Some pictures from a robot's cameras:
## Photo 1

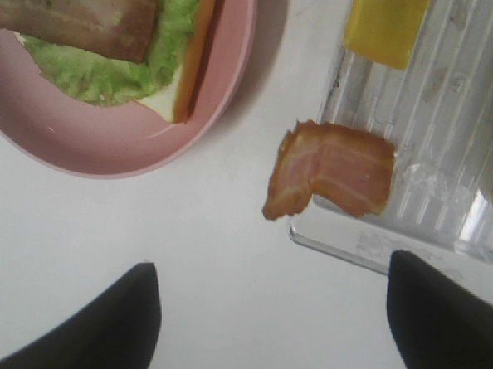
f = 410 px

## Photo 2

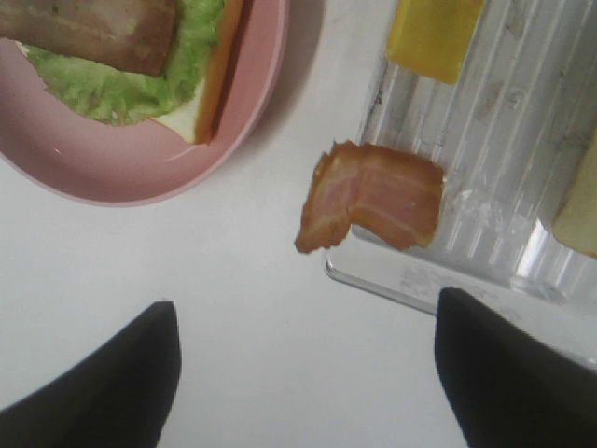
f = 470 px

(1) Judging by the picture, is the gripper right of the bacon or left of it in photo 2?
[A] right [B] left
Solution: [A] right
